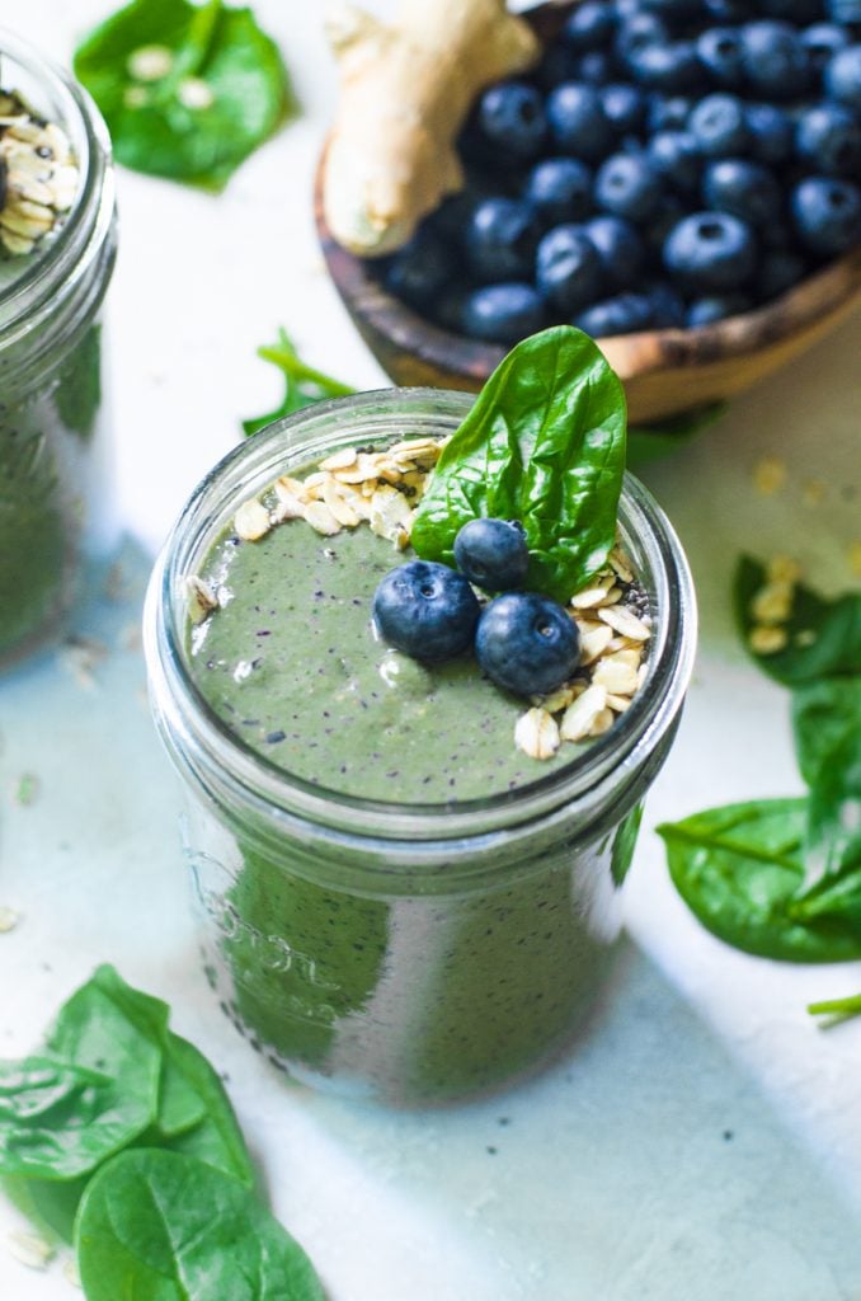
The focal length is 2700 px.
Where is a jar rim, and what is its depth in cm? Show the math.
Location: (367, 813)
Edges: (149, 591), (680, 704)
Size in pixels = √((680 − 149)² + (704 − 591)²) = 543 px
Real size ≈ 8.0 cm
Depth = focal length × real size ÷ size in pixels = 2700 × 8.0 ÷ 543 = 39.8 cm
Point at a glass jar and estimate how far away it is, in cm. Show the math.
Location: (399, 878)
Edges: (337, 399), (446, 1097)
Size in pixels = √((446 − 337)² + (1097 − 399)²) = 706 px
Real size ≈ 10.9 cm
Depth = focal length × real size ÷ size in pixels = 2700 × 10.9 ÷ 706 = 41.7 cm
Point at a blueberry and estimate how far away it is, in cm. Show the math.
Location: (426, 610)
Edges: (377, 586), (473, 635)
Size in pixels = √((473 − 377)² + (635 − 586)²) = 108 px
Real size ≈ 1.6 cm
Depth = focal length × real size ÷ size in pixels = 2700 × 1.6 ÷ 108 = 40.0 cm
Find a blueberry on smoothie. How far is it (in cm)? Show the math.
Location: (527, 643)
Edges: (485, 607), (569, 676)
Size in pixels = √((569 − 485)² + (676 − 607)²) = 109 px
Real size ≈ 1.6 cm
Depth = focal length × real size ÷ size in pixels = 2700 × 1.6 ÷ 109 = 39.6 cm
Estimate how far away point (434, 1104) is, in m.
0.466
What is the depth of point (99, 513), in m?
0.512
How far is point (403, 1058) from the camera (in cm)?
45.0
